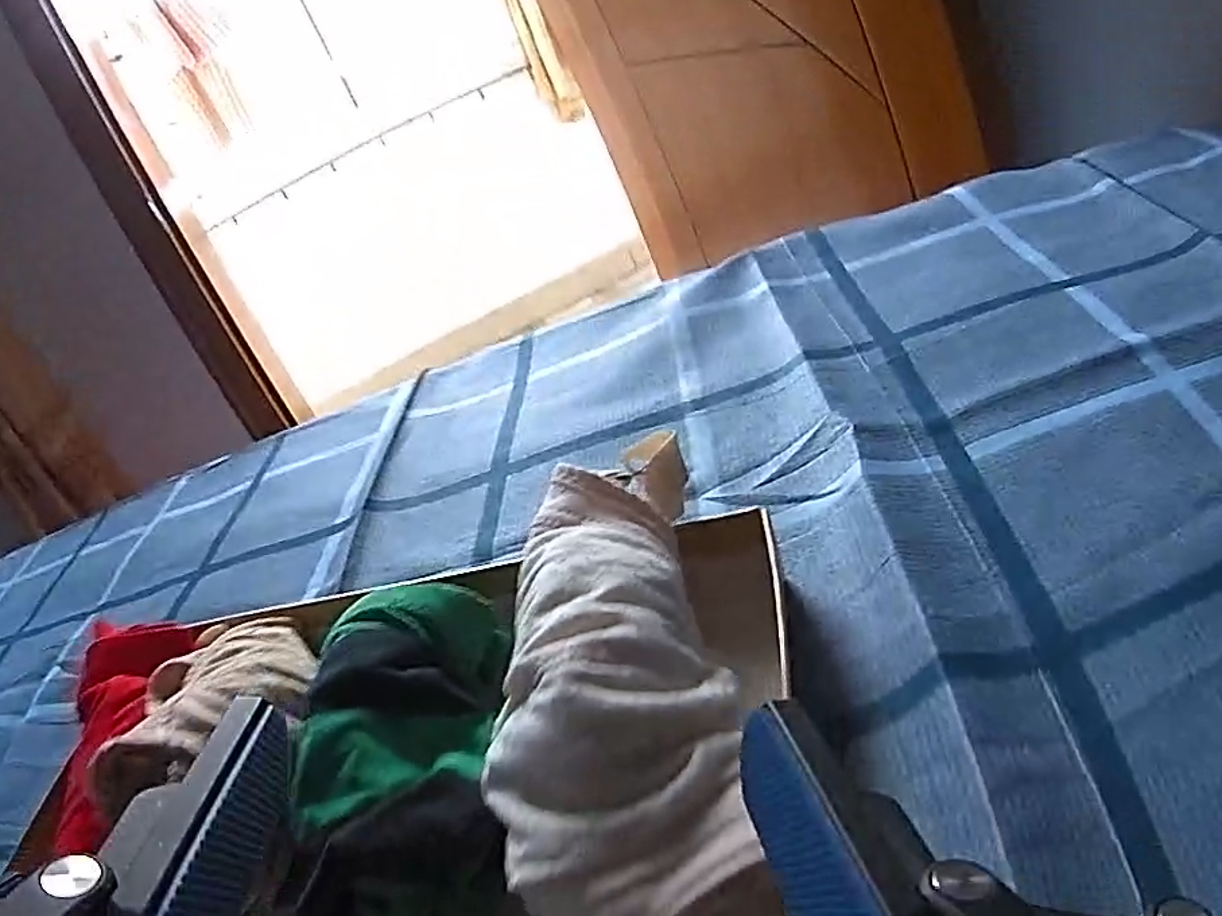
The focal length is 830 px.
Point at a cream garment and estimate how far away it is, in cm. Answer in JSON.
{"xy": [617, 737], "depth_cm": 18.5}
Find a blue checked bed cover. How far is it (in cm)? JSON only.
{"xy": [1171, 488], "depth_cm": 21.8}
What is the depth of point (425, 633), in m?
0.27
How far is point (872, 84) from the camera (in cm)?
68.0
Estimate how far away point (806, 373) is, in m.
0.37
